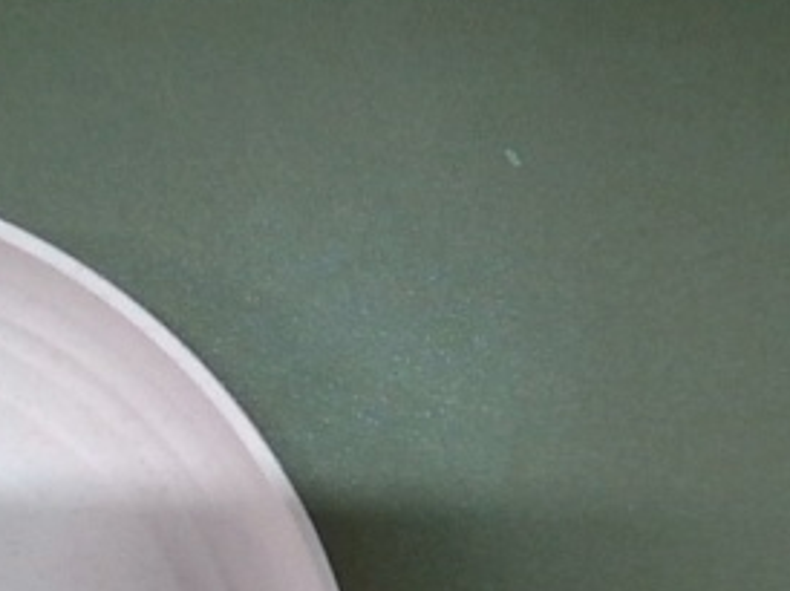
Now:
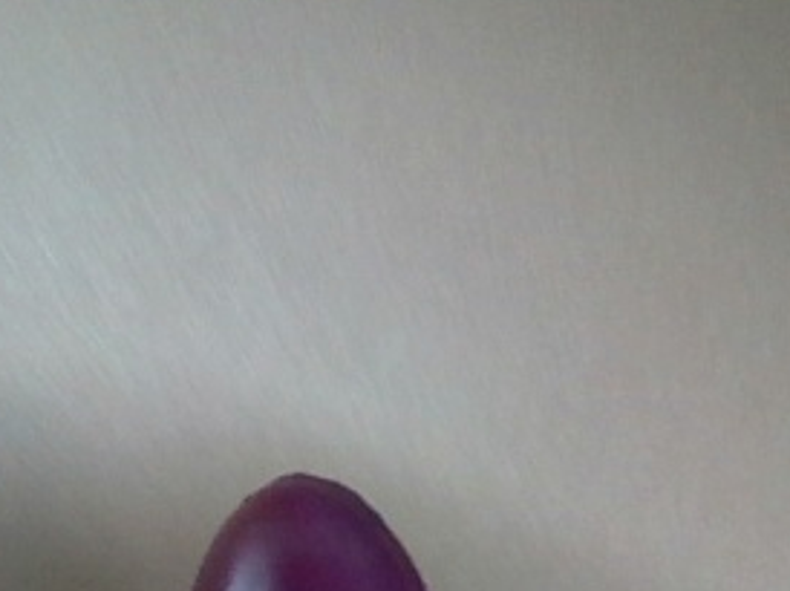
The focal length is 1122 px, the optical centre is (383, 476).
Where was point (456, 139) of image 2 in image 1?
out of view
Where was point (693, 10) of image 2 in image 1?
out of view
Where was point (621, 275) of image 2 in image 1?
out of view
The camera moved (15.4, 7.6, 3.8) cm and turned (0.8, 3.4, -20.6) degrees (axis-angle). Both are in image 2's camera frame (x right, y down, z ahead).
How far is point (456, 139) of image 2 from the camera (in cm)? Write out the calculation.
Same point in image 1: out of view, so can't triangulate
Estimated depth ≈ 20.0 cm
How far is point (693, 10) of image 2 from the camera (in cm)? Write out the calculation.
Same point in image 1: out of view, so can't triangulate
Estimated depth ≈ 20.6 cm
